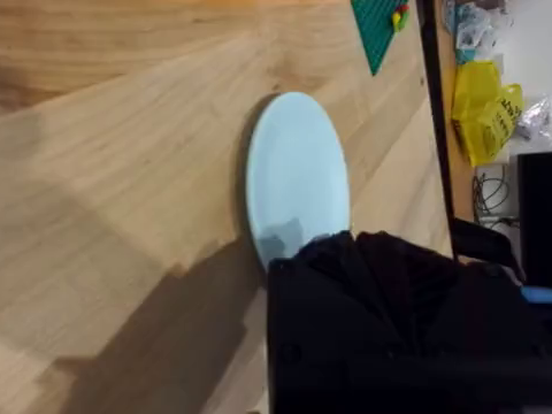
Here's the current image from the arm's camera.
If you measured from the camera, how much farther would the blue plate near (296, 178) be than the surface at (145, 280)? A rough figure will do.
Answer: The gap is 0.09 metres.
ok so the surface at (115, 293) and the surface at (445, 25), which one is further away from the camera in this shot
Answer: I'd go with the surface at (445, 25).
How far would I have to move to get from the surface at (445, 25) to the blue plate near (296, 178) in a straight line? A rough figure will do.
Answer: Looks like 1.64 metres.
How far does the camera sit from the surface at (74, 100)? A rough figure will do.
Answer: 0.13 metres from the camera.
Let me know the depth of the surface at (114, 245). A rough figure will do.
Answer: 0.14 metres.
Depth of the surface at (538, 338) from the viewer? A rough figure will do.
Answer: About 0.13 metres.
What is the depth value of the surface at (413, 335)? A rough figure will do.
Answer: I'd estimate 0.13 metres.
